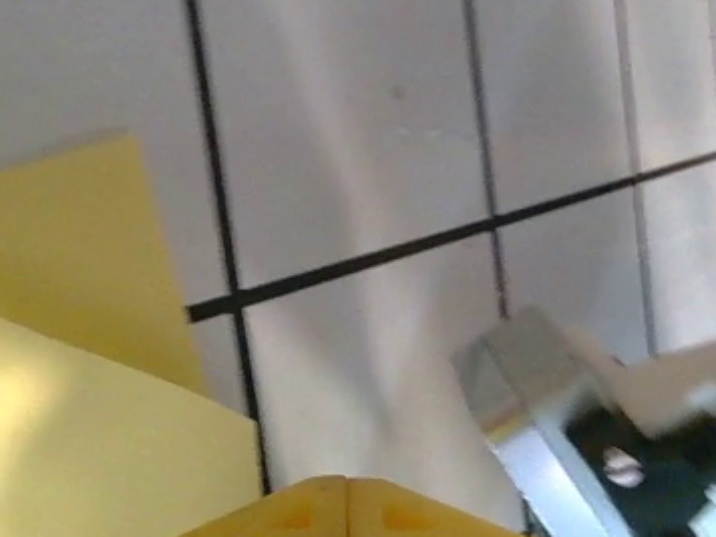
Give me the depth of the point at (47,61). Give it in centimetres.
14.0 cm

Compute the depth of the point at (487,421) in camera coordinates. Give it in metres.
0.149 m

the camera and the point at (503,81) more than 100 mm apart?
yes

